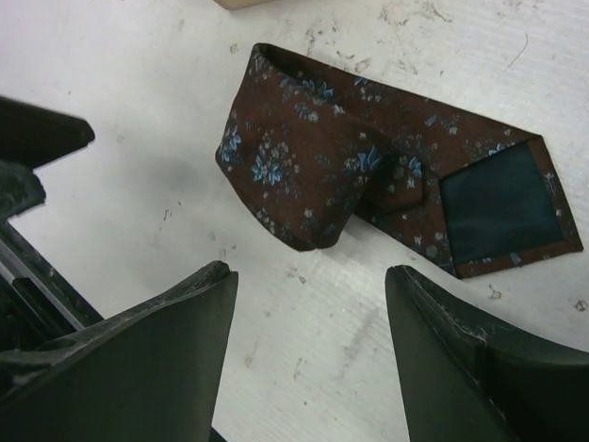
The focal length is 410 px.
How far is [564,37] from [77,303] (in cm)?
39.9

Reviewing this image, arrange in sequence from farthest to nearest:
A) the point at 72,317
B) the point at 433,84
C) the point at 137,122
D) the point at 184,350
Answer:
the point at 72,317
the point at 137,122
the point at 433,84
the point at 184,350

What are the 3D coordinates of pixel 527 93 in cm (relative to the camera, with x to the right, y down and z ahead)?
(11.5, -6.3, 19.5)

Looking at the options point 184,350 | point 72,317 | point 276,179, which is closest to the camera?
point 184,350

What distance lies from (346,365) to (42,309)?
295 millimetres

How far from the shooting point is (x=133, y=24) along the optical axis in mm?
341

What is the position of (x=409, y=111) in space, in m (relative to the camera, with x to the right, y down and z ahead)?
(0.063, -0.059, 0.219)

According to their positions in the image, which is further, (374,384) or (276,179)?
(374,384)

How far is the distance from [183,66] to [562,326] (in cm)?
29.6

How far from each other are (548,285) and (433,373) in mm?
133

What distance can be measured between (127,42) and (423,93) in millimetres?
254

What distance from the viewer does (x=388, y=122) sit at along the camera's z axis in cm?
22.5

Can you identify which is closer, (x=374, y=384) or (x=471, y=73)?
(x=471, y=73)

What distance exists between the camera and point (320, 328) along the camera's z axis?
247 millimetres

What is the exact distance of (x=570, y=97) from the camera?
0.185 meters

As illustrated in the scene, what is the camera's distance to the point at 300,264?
25.6 cm

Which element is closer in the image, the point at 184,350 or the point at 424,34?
the point at 184,350

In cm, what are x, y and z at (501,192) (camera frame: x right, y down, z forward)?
(10.2, -1.4, 19.4)

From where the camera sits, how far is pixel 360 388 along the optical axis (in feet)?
0.766

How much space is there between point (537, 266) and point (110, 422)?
193 mm

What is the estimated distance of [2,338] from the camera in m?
0.368

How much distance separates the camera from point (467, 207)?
20.2cm

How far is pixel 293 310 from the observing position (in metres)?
0.257
